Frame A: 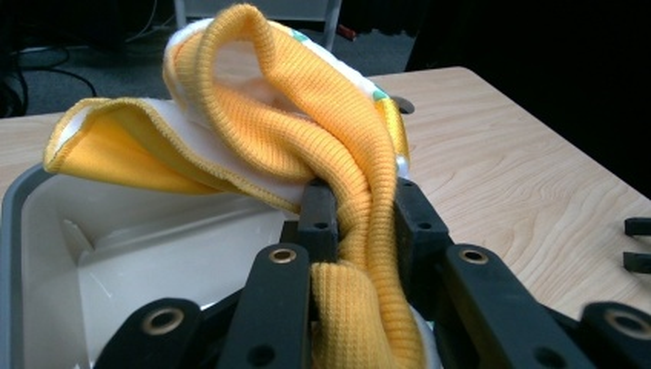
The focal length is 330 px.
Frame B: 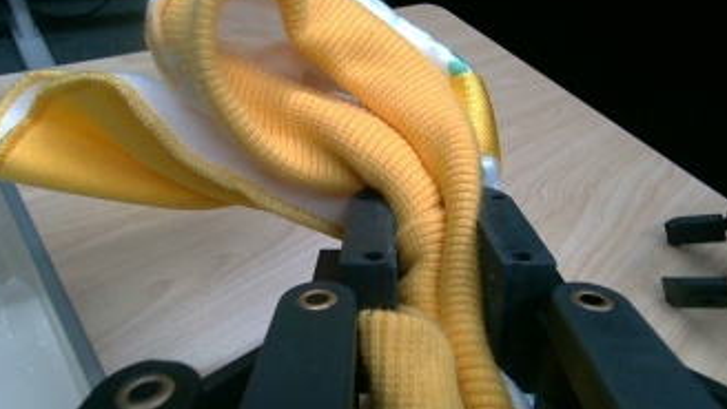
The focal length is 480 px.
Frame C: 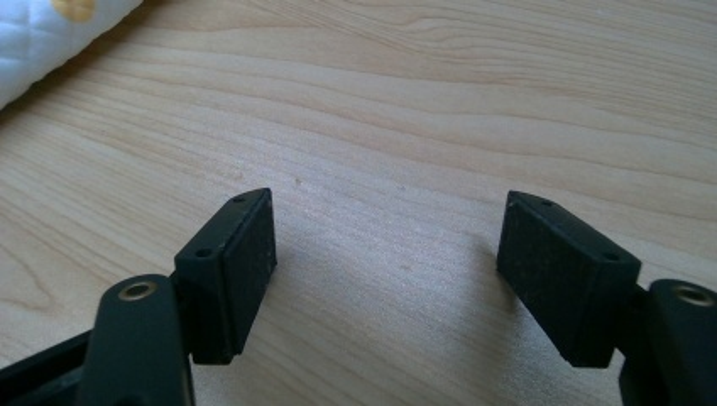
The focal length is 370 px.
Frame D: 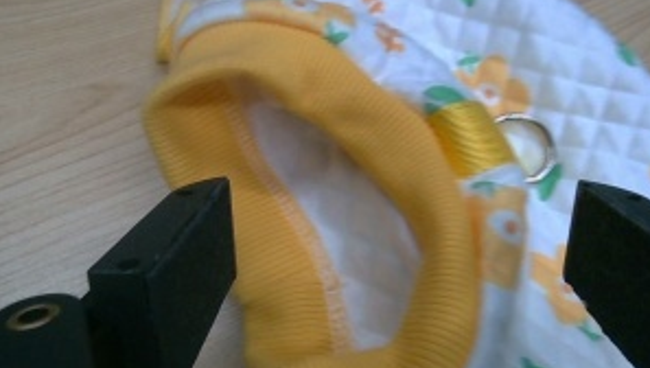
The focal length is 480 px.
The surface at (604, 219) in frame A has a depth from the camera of 43.8 cm.
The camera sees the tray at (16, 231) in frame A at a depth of 18.4 cm.
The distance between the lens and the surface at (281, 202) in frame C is 11.4 cm.
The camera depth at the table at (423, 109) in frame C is 13.2 cm.
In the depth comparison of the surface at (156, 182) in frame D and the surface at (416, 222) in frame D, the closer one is the surface at (416, 222) in frame D.
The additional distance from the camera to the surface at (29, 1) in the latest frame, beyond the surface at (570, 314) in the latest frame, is 6.2 cm.
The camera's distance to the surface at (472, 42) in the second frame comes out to 56.5 cm.
